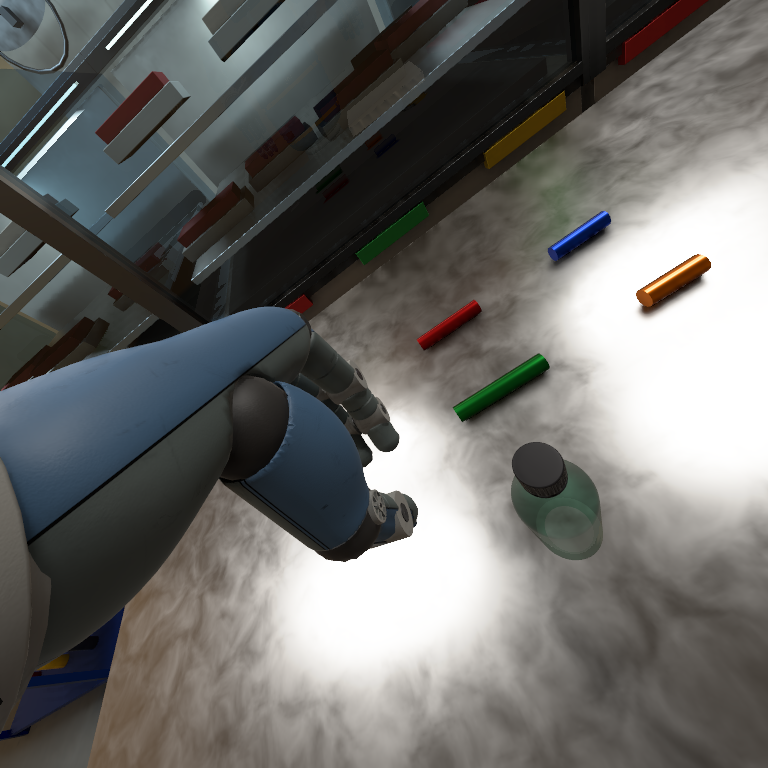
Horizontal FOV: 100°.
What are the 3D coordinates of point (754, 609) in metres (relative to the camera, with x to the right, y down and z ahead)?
(0.316, 0.193, 0.271)

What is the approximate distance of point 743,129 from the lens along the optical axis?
52.1 cm

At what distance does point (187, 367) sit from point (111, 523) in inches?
1.77

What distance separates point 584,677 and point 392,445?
290mm

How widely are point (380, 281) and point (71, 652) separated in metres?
2.95

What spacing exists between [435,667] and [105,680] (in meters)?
2.43

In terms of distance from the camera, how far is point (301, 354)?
0.17 metres

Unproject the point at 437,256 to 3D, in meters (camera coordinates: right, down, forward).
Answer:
(0.130, -0.309, 0.771)

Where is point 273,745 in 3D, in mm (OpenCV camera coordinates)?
(-140, 459, 404)

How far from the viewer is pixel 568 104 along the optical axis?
3.127 feet

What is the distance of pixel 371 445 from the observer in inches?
22.57

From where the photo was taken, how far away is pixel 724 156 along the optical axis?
51.3cm

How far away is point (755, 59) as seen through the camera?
58.4 centimetres

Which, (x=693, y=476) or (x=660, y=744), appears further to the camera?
(x=693, y=476)

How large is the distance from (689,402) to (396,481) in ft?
1.27

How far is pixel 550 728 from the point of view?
295mm

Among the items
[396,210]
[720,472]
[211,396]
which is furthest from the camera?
[396,210]

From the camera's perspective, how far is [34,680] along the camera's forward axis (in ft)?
4.80

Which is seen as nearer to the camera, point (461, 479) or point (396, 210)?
point (461, 479)

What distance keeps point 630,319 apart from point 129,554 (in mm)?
575

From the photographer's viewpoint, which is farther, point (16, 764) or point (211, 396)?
point (16, 764)

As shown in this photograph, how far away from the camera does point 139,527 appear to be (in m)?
0.07

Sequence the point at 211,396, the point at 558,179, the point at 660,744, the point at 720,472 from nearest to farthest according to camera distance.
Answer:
1. the point at 211,396
2. the point at 660,744
3. the point at 720,472
4. the point at 558,179
